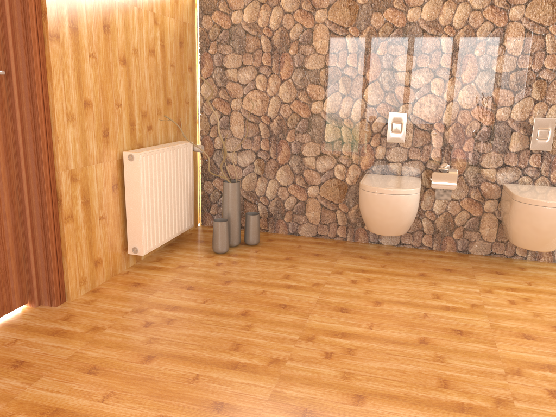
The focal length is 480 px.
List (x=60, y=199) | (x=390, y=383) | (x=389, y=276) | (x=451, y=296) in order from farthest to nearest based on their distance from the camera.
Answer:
1. (x=389, y=276)
2. (x=451, y=296)
3. (x=60, y=199)
4. (x=390, y=383)

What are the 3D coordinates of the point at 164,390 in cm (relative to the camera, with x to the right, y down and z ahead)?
(-41, 65, 172)

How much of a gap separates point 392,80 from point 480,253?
1.30 m

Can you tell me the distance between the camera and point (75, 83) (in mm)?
2293

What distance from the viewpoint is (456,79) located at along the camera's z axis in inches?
120

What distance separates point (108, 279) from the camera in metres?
2.69

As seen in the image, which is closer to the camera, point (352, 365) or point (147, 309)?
point (352, 365)

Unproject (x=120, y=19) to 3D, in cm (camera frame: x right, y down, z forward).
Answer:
(-85, -102, 259)

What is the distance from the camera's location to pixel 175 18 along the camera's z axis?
10.4 ft

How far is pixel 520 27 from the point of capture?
2.90 meters

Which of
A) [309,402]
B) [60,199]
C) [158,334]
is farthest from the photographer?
[60,199]

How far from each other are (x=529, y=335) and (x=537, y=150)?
133 cm

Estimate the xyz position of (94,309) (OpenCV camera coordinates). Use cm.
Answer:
(-89, 49, 233)

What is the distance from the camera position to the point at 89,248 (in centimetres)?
251

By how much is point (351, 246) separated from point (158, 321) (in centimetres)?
160

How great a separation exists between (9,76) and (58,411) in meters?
1.40

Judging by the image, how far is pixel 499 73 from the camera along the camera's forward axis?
2979 millimetres

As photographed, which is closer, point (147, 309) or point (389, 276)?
point (147, 309)

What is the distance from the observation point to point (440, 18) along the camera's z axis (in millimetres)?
3003

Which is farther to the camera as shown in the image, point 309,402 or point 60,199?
point 60,199

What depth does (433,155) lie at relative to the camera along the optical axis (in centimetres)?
319

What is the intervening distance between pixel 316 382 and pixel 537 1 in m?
2.55

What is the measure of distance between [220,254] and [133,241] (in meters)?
0.60
